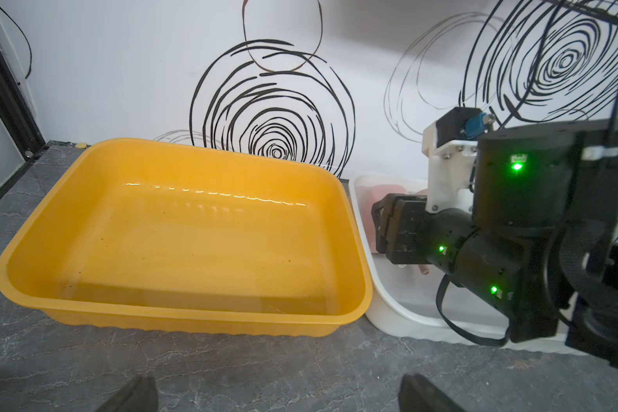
Laterally, the yellow box at (170, 237) lies away from the gripper tips by 144 millimeters to the left.
In the left-right direction, the white tray at (402, 312) is displaced from the claw by 128 millimeters to the right.
Moving straight along its axis, the tool tip reaches the level of the yellow box at (170, 237) after 257 millimeters.
